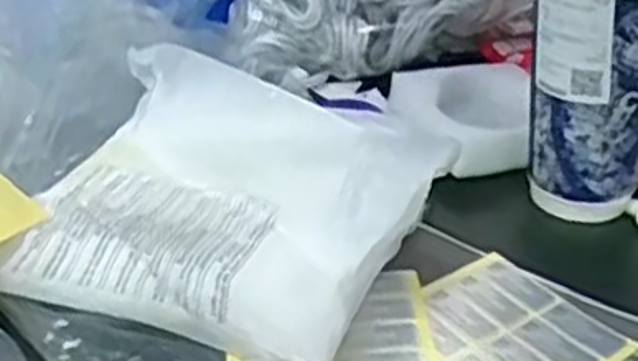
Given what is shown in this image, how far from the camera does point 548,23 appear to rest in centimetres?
53.2

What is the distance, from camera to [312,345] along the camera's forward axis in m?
0.471

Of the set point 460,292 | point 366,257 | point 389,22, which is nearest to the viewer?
point 366,257

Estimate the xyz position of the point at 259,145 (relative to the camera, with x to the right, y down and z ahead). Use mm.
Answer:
(-35, -20, 578)

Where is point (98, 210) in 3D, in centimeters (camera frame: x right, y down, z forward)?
(-12.1, 1.6, 54.9)

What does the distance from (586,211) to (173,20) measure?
0.360m

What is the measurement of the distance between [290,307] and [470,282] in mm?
113

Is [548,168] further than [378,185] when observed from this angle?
Yes

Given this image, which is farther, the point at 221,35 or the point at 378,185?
the point at 221,35

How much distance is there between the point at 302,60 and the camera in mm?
734

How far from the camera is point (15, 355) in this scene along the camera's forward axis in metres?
0.407

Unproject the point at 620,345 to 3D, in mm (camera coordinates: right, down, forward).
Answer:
(152, 83, 497)

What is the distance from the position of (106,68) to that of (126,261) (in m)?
0.211

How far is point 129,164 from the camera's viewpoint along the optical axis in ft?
1.923

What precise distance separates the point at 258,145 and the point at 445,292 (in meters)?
0.139

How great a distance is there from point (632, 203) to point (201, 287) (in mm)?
270

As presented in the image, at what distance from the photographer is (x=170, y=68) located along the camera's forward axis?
645 millimetres

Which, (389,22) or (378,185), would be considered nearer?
(378,185)

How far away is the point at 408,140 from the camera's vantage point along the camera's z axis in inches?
23.46

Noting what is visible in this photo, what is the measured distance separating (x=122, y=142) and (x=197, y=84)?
6.5cm

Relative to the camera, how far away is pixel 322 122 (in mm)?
598

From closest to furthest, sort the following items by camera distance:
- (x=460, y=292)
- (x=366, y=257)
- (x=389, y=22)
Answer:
(x=366, y=257), (x=460, y=292), (x=389, y=22)

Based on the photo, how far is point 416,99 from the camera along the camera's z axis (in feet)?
2.105
